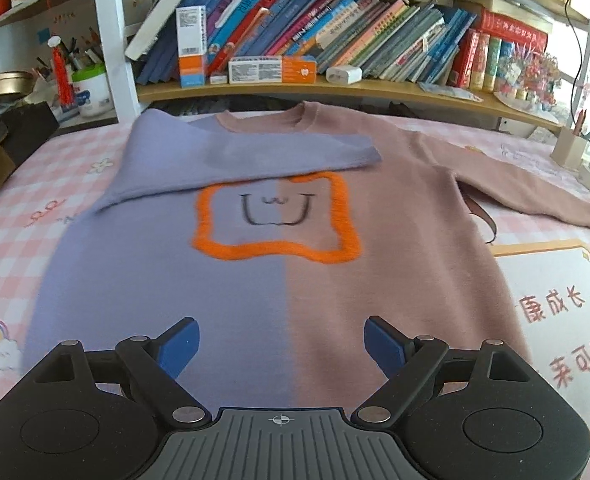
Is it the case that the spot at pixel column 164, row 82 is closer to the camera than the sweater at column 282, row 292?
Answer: No
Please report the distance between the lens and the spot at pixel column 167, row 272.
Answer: 0.220 m
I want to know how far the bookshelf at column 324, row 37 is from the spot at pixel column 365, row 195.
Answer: 0.374 m
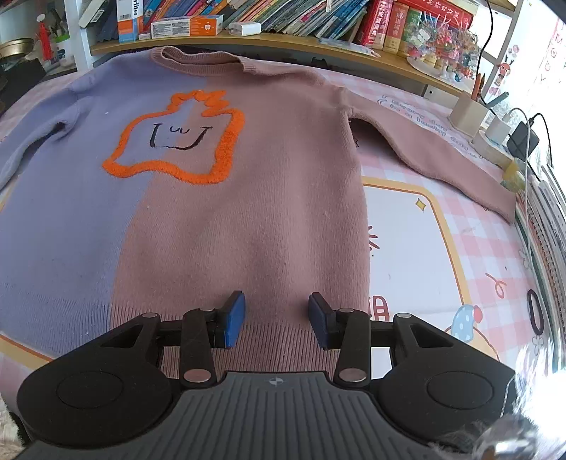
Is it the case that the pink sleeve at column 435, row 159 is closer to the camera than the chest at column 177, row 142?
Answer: No
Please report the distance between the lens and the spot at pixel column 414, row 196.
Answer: 0.254 m
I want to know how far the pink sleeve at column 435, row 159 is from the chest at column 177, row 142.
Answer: 0.309 m
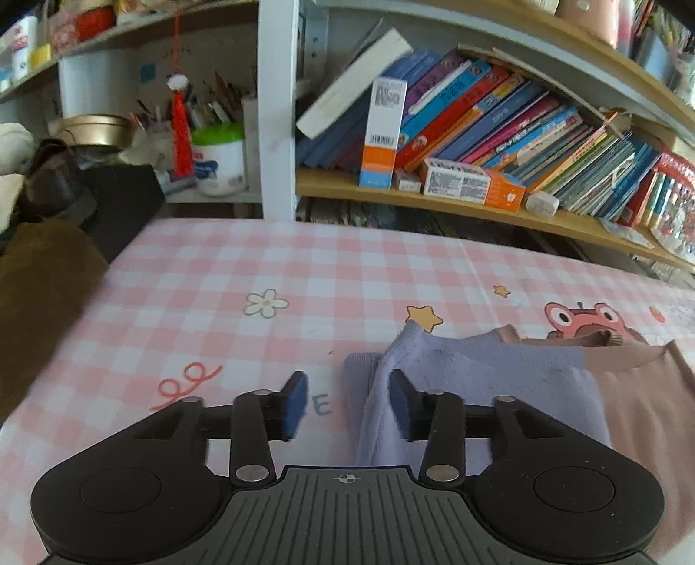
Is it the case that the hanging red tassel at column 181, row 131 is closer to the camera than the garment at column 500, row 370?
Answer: No
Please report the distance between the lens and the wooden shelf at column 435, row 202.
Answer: 0.400 m
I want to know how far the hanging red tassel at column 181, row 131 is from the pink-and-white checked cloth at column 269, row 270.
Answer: 0.233 m
